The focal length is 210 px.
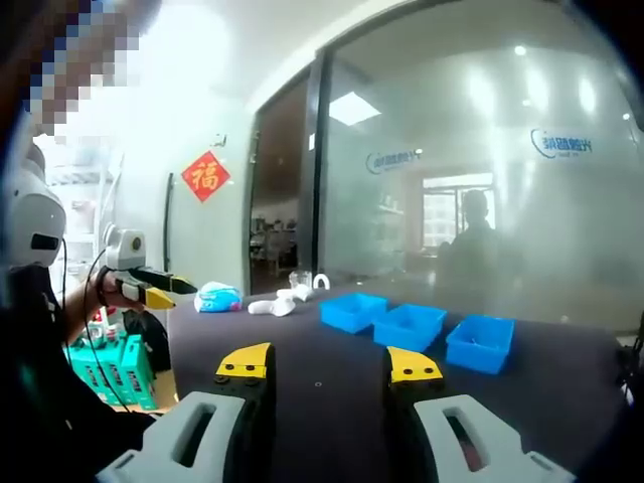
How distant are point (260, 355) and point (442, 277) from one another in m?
0.655

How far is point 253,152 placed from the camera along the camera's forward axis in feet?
5.583

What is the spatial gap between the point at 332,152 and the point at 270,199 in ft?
2.465

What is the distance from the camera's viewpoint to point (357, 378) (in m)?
0.283

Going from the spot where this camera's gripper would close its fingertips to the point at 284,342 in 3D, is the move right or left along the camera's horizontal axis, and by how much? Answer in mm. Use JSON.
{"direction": "left", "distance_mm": 112}

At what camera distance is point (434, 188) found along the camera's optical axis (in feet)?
2.043

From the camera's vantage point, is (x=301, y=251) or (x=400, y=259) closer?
(x=400, y=259)

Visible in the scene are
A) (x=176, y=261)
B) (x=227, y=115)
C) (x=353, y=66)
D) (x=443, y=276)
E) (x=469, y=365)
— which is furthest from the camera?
(x=227, y=115)

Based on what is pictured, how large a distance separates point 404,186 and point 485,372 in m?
0.631

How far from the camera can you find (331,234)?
0.990 metres

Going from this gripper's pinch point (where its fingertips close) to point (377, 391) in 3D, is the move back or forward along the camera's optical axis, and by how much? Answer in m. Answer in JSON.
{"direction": "forward", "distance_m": 0.119}

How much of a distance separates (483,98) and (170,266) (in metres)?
2.088

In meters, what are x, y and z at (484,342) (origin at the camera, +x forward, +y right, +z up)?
(0.346, 0.331, -0.209)

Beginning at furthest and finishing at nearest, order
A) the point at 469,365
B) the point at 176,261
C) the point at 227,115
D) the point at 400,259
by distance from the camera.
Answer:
the point at 227,115 > the point at 176,261 > the point at 400,259 > the point at 469,365

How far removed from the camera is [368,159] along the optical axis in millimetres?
817

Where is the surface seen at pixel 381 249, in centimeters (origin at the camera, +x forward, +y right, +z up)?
(79.0, 18.3, -0.7)

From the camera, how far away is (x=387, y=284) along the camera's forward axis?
0.772m

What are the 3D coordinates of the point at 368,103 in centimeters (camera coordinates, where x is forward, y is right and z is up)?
(79.0, 15.9, 64.8)

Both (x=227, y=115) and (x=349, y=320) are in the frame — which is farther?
(x=227, y=115)

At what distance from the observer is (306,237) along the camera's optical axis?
40.83 inches

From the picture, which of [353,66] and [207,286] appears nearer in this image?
[207,286]

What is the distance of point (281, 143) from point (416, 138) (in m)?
1.110

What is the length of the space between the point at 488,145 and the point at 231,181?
1778 millimetres

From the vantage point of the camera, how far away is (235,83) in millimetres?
1389

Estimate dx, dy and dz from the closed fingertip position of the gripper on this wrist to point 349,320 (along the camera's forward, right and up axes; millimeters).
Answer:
(337, 26, -111)

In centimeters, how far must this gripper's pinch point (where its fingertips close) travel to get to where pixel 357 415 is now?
16.8

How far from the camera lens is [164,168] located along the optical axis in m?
1.228
